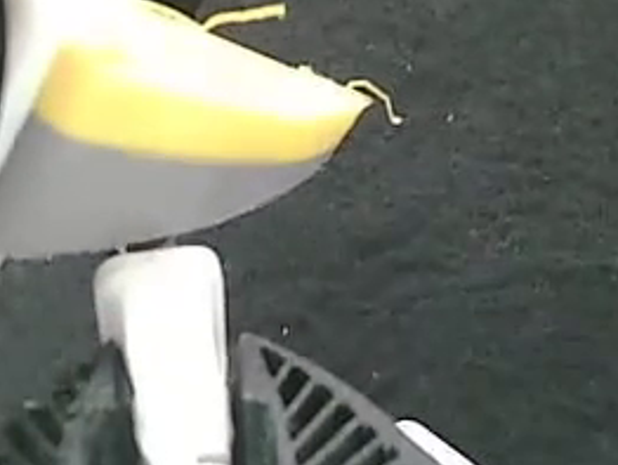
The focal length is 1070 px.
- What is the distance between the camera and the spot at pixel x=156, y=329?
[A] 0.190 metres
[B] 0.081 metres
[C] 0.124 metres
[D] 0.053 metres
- [C]
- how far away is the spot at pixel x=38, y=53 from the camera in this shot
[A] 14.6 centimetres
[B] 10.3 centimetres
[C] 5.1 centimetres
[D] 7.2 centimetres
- [B]
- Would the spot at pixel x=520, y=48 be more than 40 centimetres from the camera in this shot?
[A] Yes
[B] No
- [B]
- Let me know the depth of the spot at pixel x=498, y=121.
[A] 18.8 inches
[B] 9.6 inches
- [B]
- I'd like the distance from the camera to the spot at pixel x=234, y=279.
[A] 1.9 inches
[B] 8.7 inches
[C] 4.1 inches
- [B]
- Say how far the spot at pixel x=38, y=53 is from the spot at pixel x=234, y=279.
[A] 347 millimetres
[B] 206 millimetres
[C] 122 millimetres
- [C]
